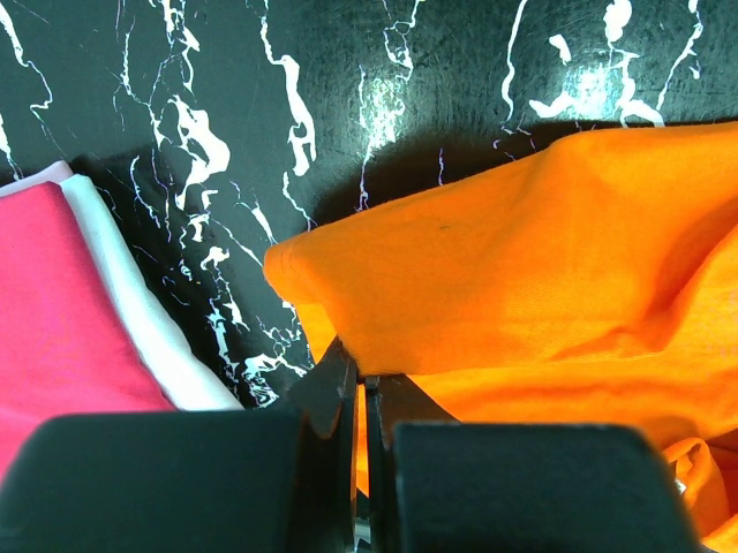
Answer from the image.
camera proximity the spot at [262, 68] vs the spot at [557, 164] - The spot at [557, 164].
viewer distance to the spot at [361, 32] - 18.0 cm.
the spot at [34, 159] depth - 25.0 cm.
the spot at [183, 365] camera distance - 25.1 cm.
3D distance between the spot at [183, 365] and the spot at [361, 32] - 19.3 cm.
sensor-to-spot at [236, 207] distance - 23.5 cm.
the spot at [143, 297] depth (from camera) - 24.1 cm.
distance between the spot at [262, 68] and the spot at [143, 297] - 13.4 cm.
